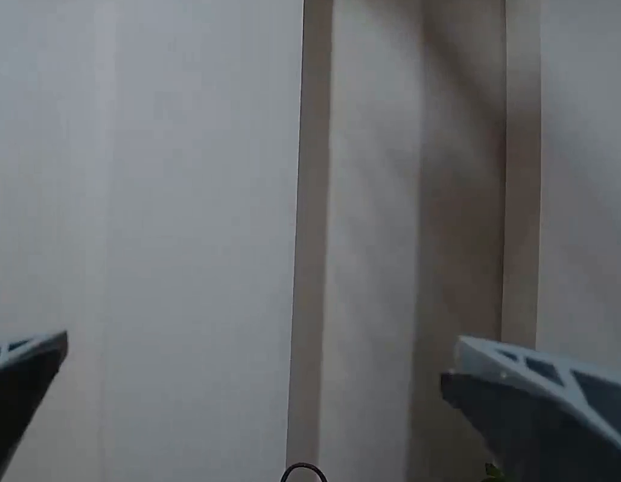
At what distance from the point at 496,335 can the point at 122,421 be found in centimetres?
125.3

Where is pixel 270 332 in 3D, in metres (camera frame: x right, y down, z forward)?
(-0.106, 0.253, 1.607)

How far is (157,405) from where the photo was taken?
5.022 feet

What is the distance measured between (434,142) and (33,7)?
1.310 m

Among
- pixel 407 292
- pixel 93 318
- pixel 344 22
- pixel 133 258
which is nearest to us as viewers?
pixel 133 258

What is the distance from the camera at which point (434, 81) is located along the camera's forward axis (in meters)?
1.931

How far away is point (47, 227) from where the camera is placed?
5.173 ft

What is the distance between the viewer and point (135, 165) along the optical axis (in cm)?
146.5

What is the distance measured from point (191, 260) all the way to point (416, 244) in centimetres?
77.7

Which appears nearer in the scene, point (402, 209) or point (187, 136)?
point (187, 136)

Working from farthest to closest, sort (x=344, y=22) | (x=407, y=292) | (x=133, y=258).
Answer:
(x=407, y=292) → (x=344, y=22) → (x=133, y=258)

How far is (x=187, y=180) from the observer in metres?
1.509

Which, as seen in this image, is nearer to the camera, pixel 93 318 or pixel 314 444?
pixel 93 318

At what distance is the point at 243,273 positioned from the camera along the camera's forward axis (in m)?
1.572

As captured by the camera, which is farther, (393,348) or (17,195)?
(393,348)

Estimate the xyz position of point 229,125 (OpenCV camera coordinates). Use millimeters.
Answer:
(-211, -300, 1533)

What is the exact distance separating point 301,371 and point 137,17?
44.85 inches

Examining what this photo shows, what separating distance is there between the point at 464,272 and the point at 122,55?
128.5cm

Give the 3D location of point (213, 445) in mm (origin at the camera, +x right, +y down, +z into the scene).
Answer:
(-254, 552, 1584)

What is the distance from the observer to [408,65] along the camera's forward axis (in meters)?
1.898

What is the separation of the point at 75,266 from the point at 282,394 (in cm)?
67.6

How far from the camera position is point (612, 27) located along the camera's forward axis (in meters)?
1.916

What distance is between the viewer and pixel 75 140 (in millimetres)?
1581
